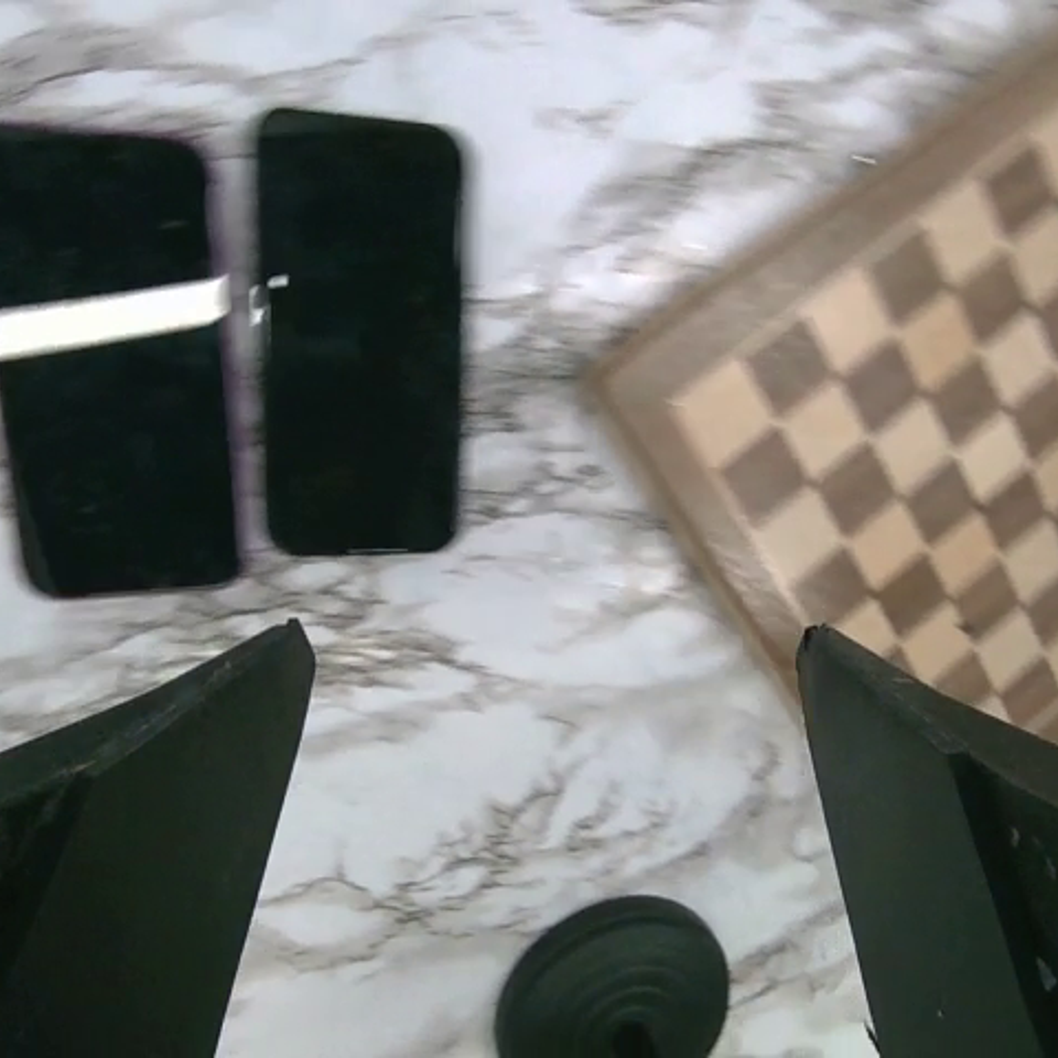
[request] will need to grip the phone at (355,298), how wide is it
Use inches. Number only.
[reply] 2.6
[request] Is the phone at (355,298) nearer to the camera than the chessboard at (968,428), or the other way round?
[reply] phone
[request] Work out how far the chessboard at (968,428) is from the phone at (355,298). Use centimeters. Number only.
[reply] 25.0
